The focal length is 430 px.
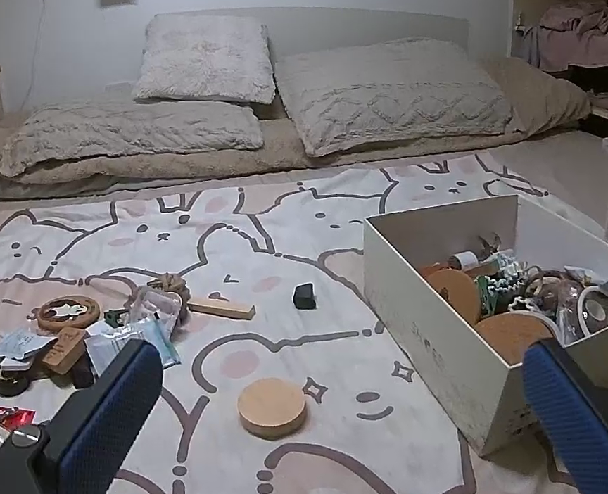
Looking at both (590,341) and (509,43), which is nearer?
(590,341)

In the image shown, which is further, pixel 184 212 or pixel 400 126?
pixel 400 126

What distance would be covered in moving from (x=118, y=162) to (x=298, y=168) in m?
0.443

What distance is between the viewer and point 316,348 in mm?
496

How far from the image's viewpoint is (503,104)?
1.168m

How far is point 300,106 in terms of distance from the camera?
3.764 feet

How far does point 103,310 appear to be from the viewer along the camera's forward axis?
57.3cm

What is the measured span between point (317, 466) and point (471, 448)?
5.62 inches

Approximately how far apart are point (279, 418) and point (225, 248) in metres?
0.377

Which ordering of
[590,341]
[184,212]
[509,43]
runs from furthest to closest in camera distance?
1. [509,43]
2. [184,212]
3. [590,341]

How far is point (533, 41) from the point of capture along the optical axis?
4.581 ft

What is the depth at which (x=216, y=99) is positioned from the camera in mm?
1101

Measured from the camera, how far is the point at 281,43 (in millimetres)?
1321

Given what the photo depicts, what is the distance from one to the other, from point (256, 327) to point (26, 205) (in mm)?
684

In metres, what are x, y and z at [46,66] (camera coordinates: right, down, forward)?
(-0.861, -0.568, 1.144)

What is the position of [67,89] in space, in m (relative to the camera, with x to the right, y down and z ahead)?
(-0.792, -0.501, 1.203)

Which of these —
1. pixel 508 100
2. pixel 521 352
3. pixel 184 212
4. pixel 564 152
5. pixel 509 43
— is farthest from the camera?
pixel 509 43

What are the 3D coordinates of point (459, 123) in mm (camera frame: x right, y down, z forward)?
(438, -348, 1133)

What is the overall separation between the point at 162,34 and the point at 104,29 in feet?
0.820

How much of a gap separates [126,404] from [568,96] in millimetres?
1549

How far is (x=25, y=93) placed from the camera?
1163 mm

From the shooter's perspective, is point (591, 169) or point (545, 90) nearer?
point (591, 169)

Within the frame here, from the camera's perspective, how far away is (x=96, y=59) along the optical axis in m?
1.188
